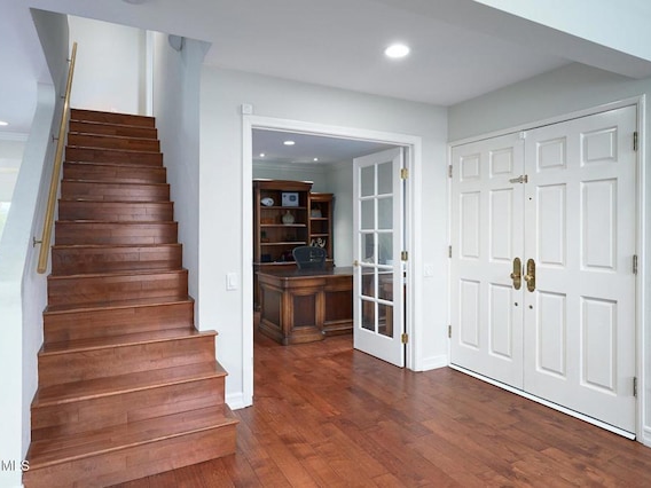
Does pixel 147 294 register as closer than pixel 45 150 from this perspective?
No

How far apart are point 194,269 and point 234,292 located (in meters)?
0.34

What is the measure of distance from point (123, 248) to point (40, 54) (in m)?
1.48

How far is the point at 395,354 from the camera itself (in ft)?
13.5

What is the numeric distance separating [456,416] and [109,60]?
637 cm

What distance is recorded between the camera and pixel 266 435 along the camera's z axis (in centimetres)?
267

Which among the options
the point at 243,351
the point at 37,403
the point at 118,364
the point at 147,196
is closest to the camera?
the point at 37,403

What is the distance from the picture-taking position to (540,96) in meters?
3.22

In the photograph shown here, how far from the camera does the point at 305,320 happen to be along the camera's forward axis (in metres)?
5.15

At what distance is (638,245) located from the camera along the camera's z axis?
2638mm

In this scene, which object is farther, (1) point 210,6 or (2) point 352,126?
(2) point 352,126

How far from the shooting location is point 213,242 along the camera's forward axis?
2.98m

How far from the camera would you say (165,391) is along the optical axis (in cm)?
252

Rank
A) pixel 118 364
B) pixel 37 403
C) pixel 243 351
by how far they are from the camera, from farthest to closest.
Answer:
pixel 243 351, pixel 118 364, pixel 37 403

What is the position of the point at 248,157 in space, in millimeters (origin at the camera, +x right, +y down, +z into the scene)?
(-571, -637, 3093)

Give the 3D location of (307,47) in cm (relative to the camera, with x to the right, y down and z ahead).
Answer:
(-12, -126, 270)

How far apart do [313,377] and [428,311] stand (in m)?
1.23

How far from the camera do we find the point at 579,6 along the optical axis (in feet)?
6.78

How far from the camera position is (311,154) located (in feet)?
23.4

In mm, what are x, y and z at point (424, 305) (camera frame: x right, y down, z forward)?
(925, 573, 3975)

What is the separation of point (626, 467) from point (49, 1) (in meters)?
3.93

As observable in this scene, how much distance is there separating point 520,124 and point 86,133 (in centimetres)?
428
